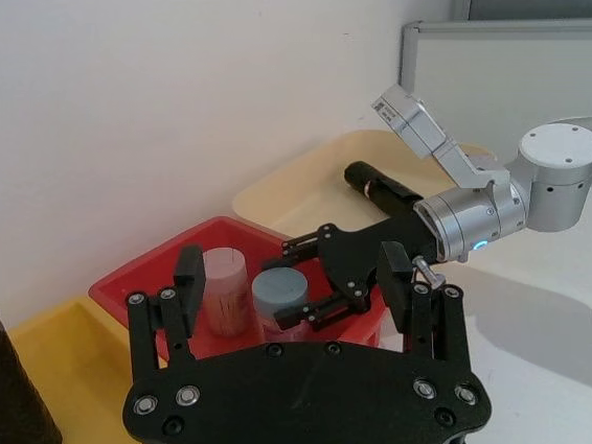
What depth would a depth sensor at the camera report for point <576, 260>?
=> I'd estimate 56.5 cm.
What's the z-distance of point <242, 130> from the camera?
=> That's 57.0 cm.
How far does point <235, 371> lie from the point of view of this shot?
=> The camera is 11.8 cm from point <235, 371>.
